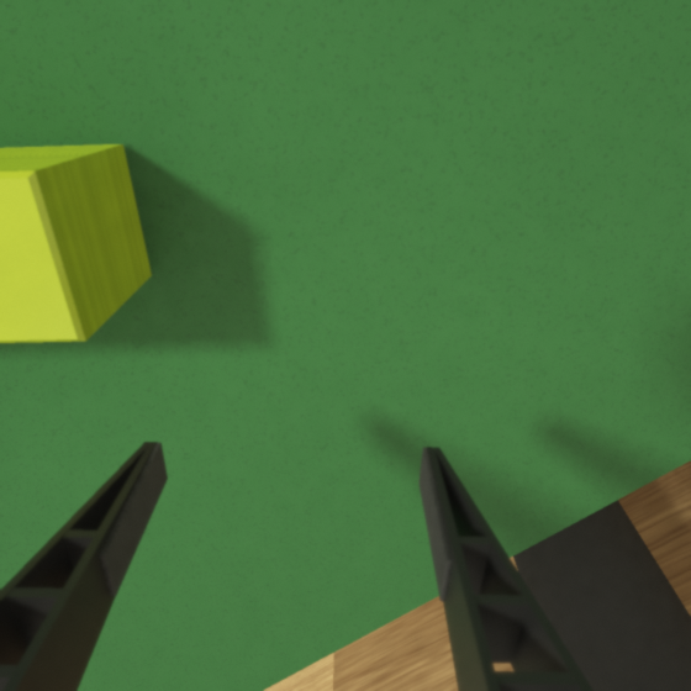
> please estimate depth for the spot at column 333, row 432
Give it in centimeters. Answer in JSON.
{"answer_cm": 19.3}
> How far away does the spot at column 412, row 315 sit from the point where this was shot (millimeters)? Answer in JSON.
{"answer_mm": 170}
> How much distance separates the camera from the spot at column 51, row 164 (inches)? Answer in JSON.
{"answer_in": 4.4}
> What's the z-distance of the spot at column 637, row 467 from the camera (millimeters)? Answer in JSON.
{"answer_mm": 200}
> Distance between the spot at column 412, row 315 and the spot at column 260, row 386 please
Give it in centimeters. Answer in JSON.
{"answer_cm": 6.0}
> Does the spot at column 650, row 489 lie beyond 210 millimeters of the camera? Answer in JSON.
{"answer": true}
